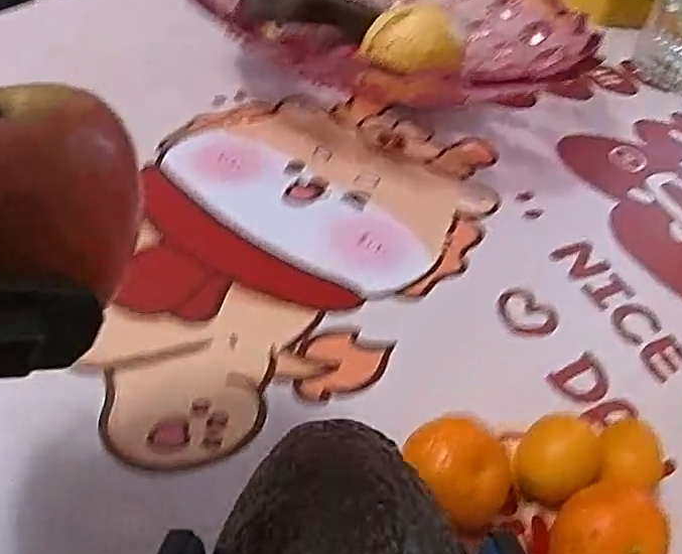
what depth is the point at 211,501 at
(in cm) The distance from the camera to the point at 211,501 is 20.7 cm.
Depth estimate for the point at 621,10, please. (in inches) The camera is separated from the point at 621,10 by 22.9 in.
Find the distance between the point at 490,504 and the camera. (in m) The depth of the point at 490,504 is 0.192 m.
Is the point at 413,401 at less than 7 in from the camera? nope
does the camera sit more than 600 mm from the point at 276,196 nope
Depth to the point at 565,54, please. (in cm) Measured from the camera, the point at 565,54 is 37.7 cm away.
